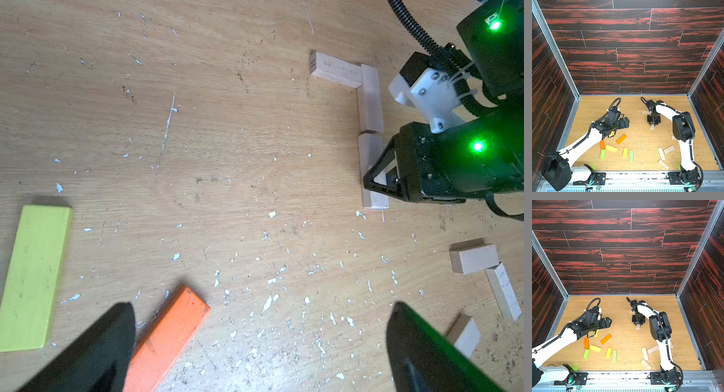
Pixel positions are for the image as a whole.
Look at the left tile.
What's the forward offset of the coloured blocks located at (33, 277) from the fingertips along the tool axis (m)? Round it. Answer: about 0.07 meters
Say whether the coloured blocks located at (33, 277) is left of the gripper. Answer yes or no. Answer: yes
